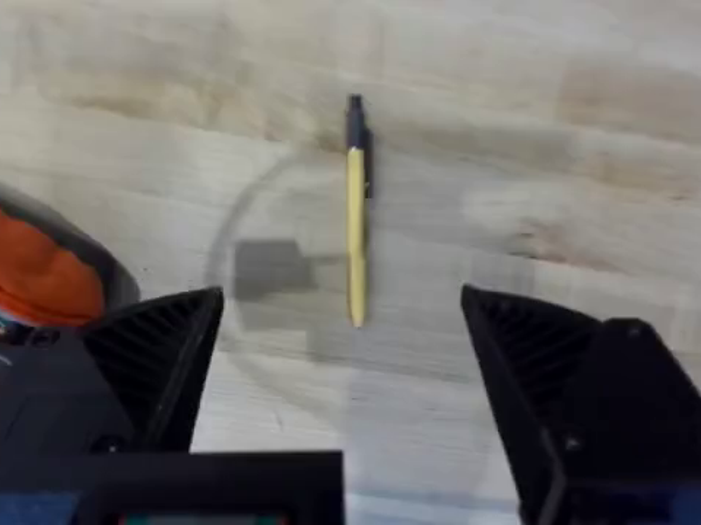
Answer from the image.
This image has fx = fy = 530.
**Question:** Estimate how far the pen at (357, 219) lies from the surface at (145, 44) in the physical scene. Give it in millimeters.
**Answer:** About 168 mm.

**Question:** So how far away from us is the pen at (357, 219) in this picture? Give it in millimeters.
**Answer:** About 334 mm.

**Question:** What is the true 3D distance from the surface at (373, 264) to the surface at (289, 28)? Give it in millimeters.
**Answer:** About 156 mm.

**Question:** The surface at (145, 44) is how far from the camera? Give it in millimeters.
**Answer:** About 320 mm.

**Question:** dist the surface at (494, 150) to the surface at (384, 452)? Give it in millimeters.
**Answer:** About 214 mm.

